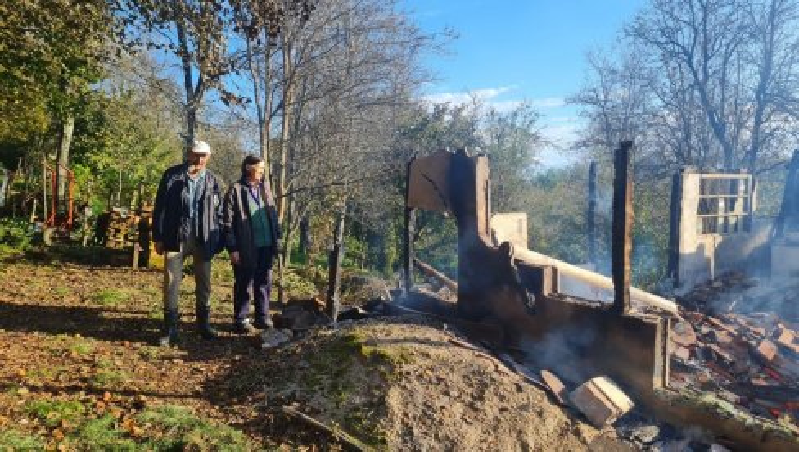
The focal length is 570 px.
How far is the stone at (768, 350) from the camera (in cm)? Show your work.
Edge pixels: (756, 344), (776, 360)
Actual size ≈ 25.9 cm
Size in the image = √((776 - 756)² + (360 - 344)²) = 26 px
Distance = focal length · actual size / size in the image = 570 · 25.9 / 26 = 567.8 cm
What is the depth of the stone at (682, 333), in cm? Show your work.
Edge pixels: (670, 336), (696, 336)
Actual size ≈ 27.2 cm
Size in the image = 696 - 670 = 26 px
Distance = focal length · actual size / size in the image = 570 · 27.2 / 26 = 596.3 cm
